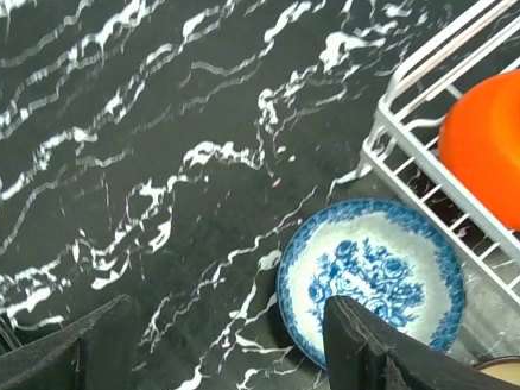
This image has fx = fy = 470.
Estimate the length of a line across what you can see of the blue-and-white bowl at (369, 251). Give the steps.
Real span ≈ 11.6 cm
Edge pixels: (278, 292), (459, 267)
Apparent span = √((459 - 278)² + (292 - 267)²) = 183 px
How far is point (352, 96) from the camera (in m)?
0.387
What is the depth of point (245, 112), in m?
0.390
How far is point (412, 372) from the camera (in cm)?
8.2
